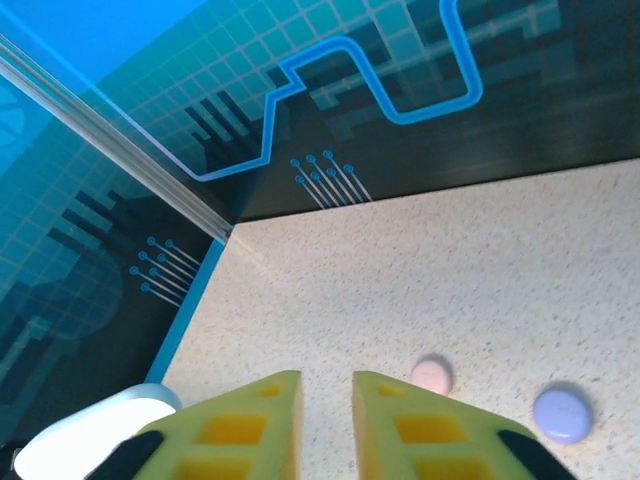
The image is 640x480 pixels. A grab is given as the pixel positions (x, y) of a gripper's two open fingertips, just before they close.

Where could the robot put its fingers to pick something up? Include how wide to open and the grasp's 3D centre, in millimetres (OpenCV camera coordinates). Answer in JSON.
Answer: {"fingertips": [[525, 429], [602, 404]], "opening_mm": 74, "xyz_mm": [236, 170, 379]}

